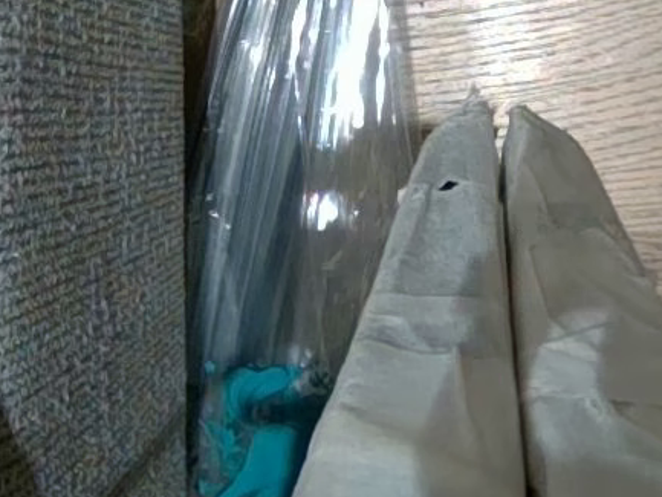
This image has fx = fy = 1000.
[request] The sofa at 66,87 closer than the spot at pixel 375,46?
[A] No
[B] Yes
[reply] B
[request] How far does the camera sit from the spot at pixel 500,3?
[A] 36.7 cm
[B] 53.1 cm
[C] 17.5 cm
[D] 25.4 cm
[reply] B
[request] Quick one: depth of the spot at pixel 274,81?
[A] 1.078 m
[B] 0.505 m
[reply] B
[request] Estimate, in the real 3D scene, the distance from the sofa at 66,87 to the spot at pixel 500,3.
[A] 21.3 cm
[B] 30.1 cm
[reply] B
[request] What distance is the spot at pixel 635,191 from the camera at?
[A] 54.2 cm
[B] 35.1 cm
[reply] A
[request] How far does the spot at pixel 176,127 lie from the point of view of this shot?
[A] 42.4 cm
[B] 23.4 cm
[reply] A
